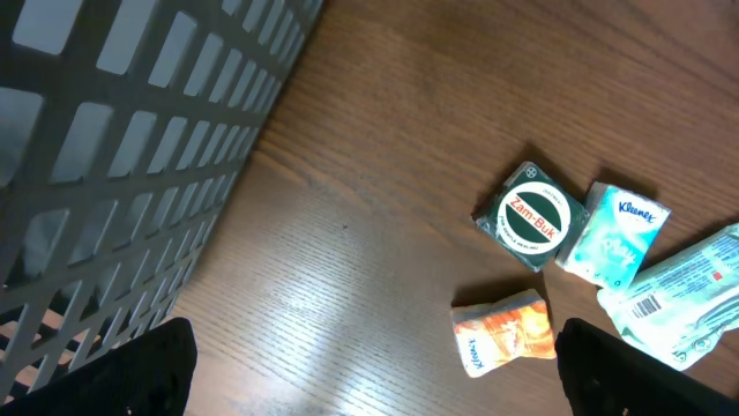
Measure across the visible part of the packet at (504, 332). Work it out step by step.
Physical size ≈ 7.2 cm
Opposite edges: (458, 344), (548, 322)
Apparent size = √((548 − 458)² + (344 − 322)²) = 93 px
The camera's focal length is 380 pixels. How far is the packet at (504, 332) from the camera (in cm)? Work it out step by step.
Depth = focal length × physical size ÷ apparent size = 380 × 7.2 ÷ 93 = 29.4 cm
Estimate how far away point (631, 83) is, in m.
0.295
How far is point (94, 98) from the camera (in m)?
0.110
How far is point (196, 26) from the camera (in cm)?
14.3
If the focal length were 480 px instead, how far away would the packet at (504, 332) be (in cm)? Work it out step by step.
Depth = focal length × physical size ÷ apparent size = 480 × 7.2 ÷ 93 = 37.2 cm
